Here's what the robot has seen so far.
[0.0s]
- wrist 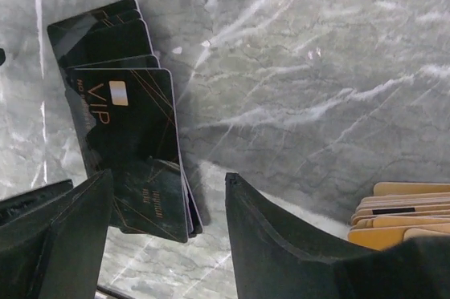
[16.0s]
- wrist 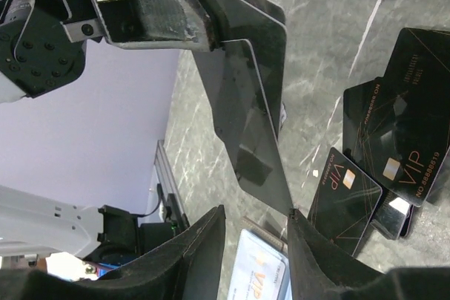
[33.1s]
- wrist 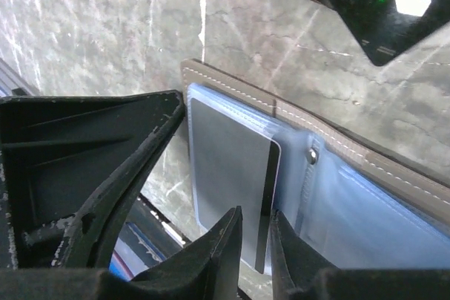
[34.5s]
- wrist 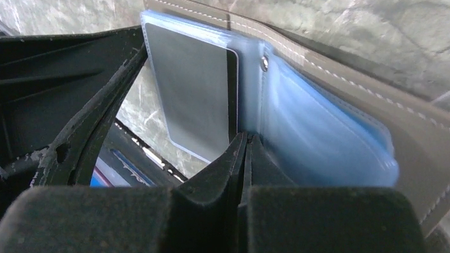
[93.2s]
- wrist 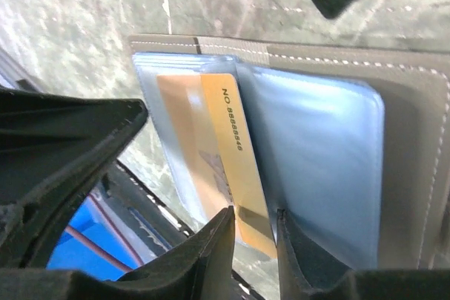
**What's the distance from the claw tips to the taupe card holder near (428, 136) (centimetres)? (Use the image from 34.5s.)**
8.6 centimeters.

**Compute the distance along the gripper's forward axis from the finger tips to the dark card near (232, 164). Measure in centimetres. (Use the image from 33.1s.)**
1.8 centimeters.

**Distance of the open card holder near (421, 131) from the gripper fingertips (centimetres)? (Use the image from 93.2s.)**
8.5 centimeters.

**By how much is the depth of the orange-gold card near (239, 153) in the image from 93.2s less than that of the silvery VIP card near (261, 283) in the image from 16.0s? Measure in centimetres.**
15.6 centimeters.

